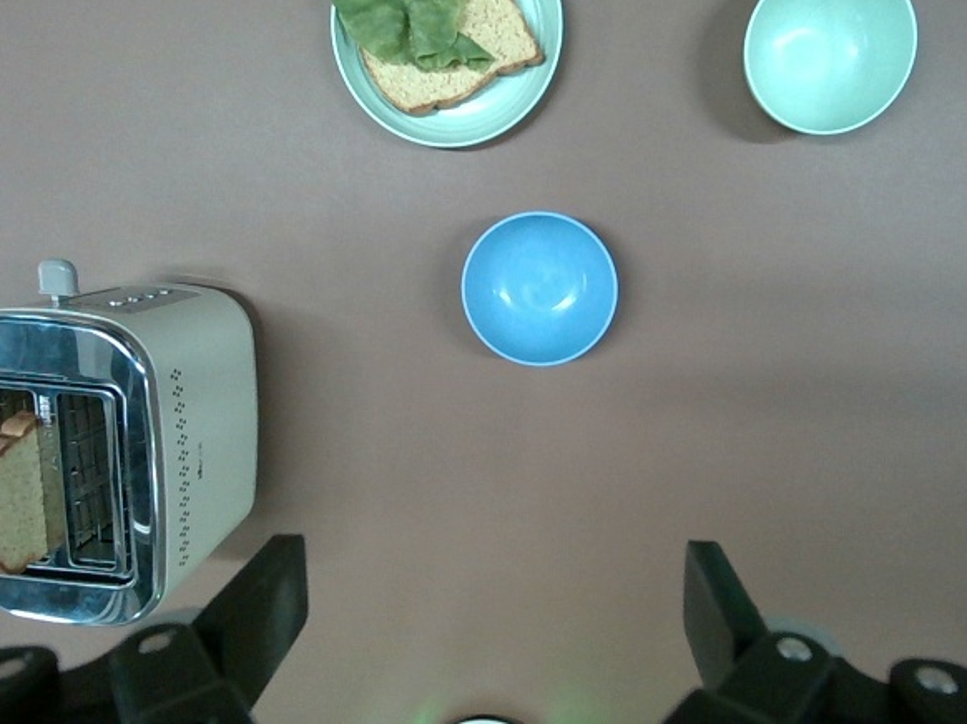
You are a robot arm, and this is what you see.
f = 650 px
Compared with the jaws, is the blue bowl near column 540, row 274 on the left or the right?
Right.

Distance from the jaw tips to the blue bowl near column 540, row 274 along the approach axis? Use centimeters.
44.3 cm.

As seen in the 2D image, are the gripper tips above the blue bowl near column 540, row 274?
No.

